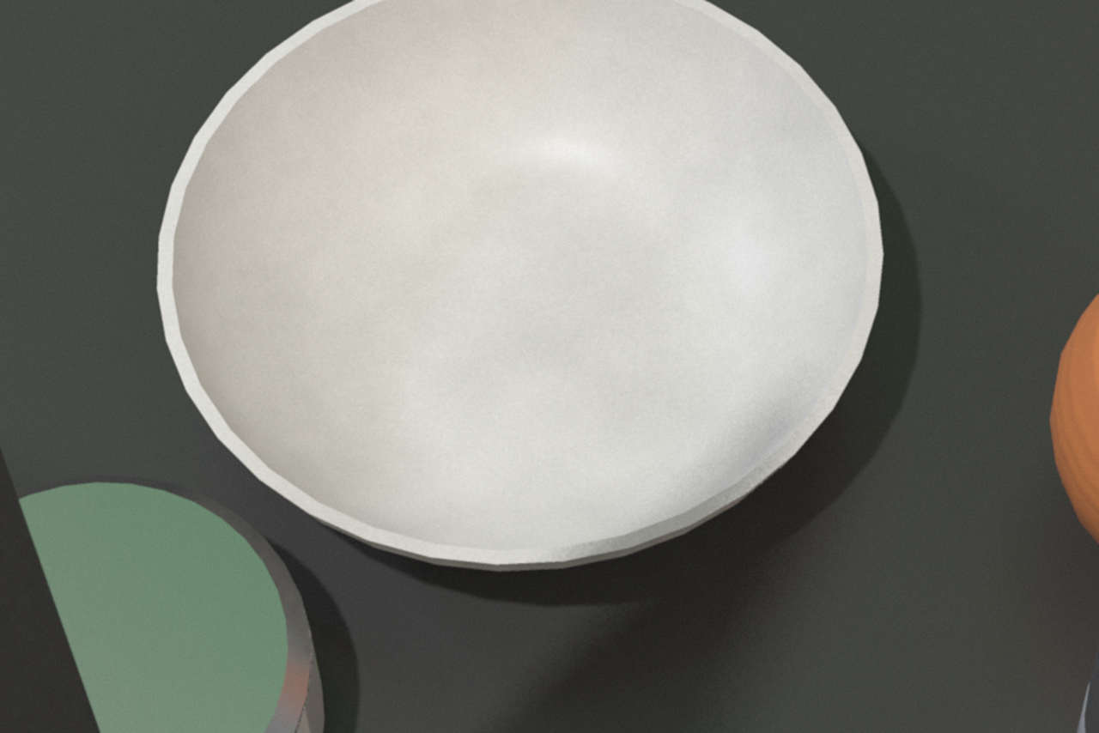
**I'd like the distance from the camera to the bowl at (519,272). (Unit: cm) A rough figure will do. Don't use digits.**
Sixty-nine centimetres

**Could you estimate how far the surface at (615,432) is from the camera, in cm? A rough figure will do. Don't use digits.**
Sixty-seven centimetres

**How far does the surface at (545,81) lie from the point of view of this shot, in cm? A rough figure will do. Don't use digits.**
Seventy centimetres

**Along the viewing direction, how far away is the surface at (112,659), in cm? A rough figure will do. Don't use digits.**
Sixty-one centimetres

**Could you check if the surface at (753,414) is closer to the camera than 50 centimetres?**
No

